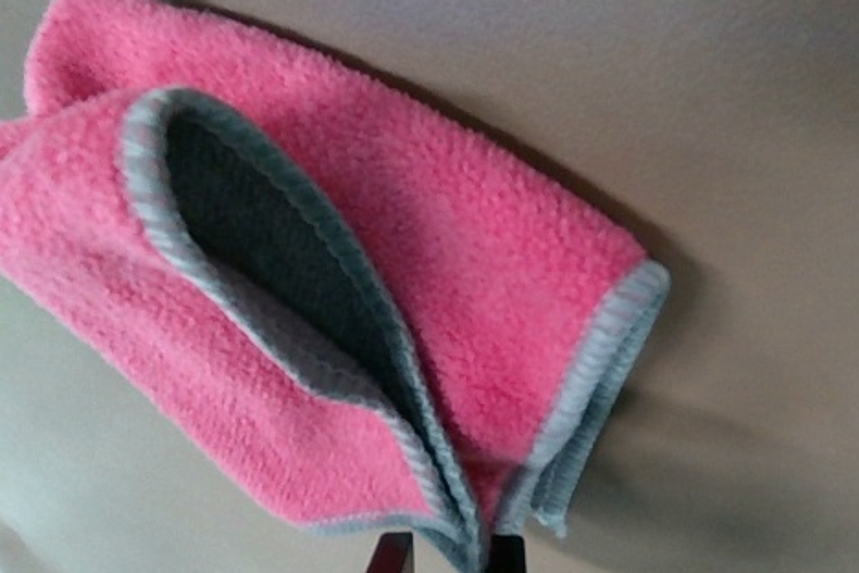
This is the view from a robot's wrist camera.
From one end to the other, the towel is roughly 13 centimeters.
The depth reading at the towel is 13 centimeters.
